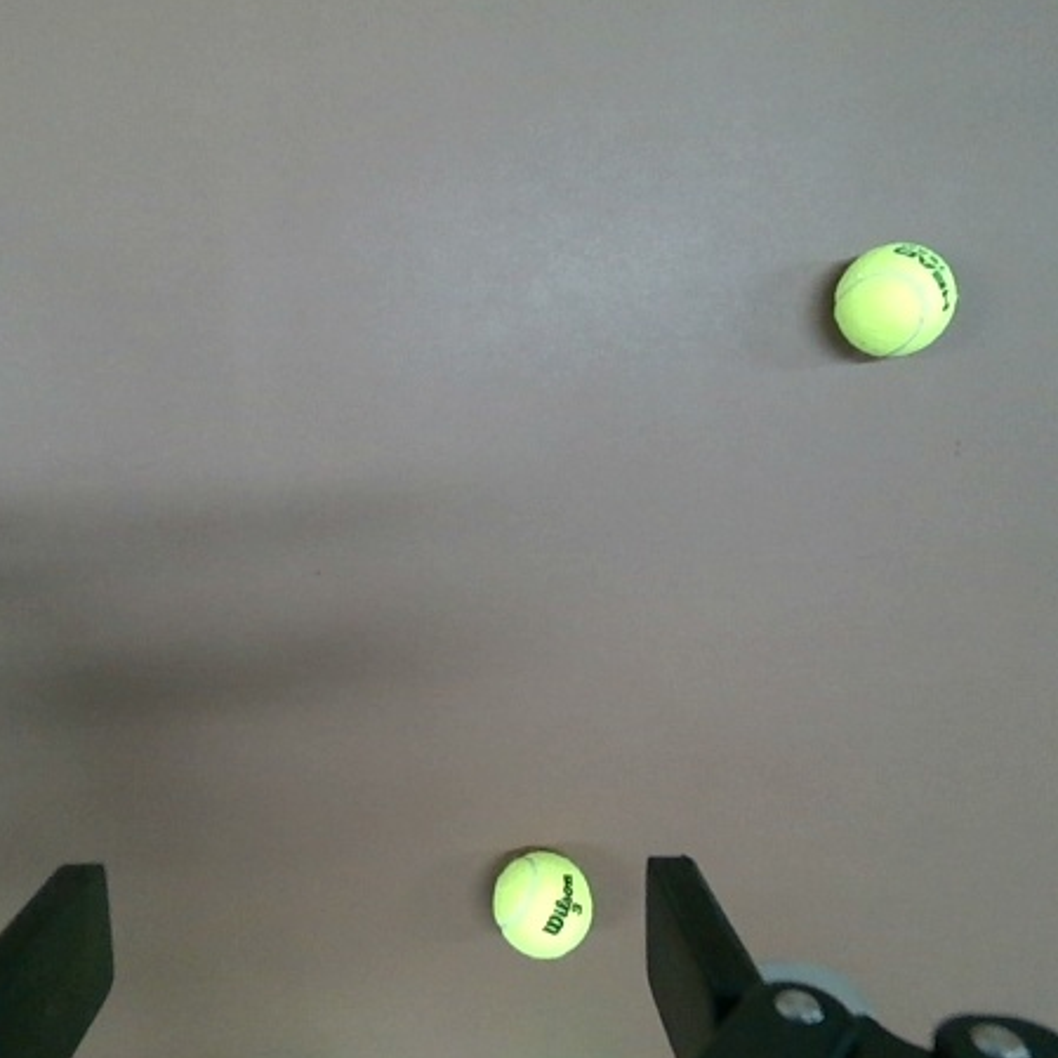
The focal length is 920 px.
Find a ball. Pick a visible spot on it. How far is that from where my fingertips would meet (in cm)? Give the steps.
Where the fingertips would meet: pixel (379, 872), depth ≈ 16.4 cm
Ball: pixel (896, 291), depth ≈ 52.5 cm
Ahead = object depth − fingertip depth = 52.5 − 16.4 = 36.1 cm
Right of the fingertips ≈ 27.6 cm
Down from the fingertips ≈ -20.5 cm
Straight-line distance = √(ahead² + right² + down²) = √(36.1² + 27.6² + (-20.5)²) = 49.9 cm
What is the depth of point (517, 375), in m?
0.594
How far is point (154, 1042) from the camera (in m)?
0.699
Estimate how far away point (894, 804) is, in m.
0.649
